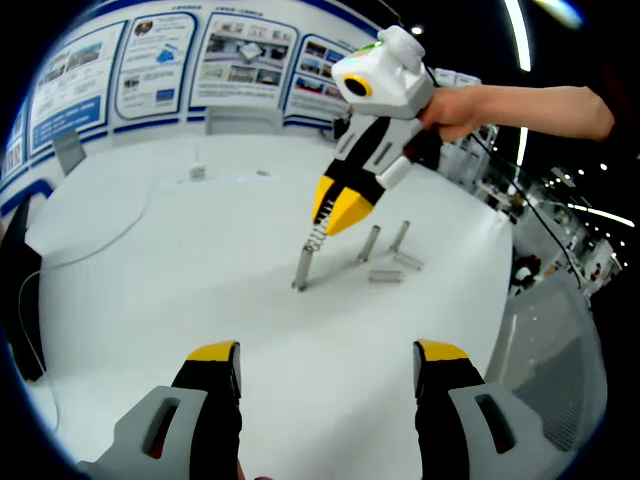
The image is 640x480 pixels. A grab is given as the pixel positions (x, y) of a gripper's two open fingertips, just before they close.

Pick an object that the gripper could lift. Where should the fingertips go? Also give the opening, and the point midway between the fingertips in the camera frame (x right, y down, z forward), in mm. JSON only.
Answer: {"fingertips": [[290, 254], [322, 263]], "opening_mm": 34, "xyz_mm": [-18, 15, 221]}

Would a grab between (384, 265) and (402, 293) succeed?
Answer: Yes

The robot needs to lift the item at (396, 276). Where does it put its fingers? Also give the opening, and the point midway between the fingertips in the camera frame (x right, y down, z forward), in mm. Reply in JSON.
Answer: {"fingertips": [[384, 268], [393, 289]], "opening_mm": 42, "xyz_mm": [92, 47, 286]}

